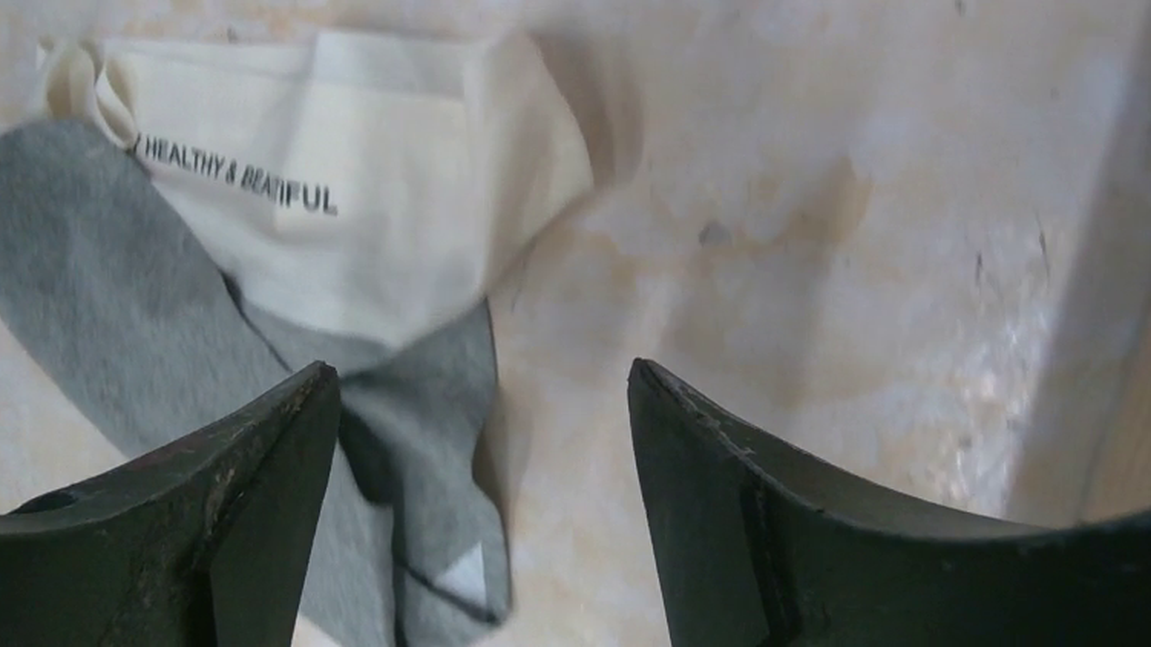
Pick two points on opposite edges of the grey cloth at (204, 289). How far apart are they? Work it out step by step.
Real size ≈ 23.0 cm
Edges: (23, 127), (506, 559)
Apparent size = √((506 − 23)² + (559 − 127)²) = 648 px
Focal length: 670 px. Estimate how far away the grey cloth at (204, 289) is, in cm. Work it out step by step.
Distance from the camera = focal length × real size / apparent size = 670 × 23.0 / 648 = 23.8 cm
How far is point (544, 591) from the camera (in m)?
0.202
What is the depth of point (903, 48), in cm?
14.1
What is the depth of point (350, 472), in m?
0.205
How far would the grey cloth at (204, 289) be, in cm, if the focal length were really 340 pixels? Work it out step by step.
Distance from the camera = focal length × real size / apparent size = 340 × 23.0 / 648 = 12.1 cm
